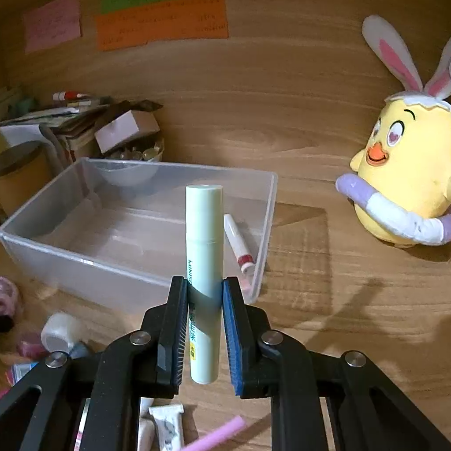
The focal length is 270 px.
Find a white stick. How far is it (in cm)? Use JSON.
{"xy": [205, 206], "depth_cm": 10.2}
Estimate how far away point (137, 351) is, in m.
0.071
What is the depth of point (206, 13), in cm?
29.2
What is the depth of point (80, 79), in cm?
39.7
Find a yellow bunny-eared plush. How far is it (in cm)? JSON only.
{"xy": [413, 156], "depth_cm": 20.1}
